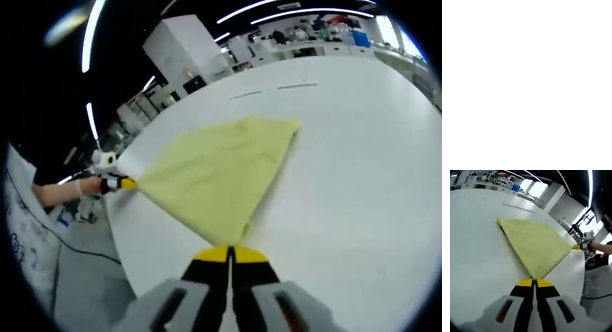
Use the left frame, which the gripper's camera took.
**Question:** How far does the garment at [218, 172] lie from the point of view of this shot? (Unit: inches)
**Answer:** 8.0 inches.

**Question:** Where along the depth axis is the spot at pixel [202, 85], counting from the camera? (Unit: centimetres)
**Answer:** 228.8 centimetres.

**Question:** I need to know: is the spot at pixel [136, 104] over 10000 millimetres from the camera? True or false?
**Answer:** False.

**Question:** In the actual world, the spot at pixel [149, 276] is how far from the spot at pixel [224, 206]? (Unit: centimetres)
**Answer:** 15.4 centimetres.

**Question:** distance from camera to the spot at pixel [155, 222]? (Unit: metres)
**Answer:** 0.219 metres.

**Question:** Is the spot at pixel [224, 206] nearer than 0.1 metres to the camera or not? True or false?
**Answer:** False.

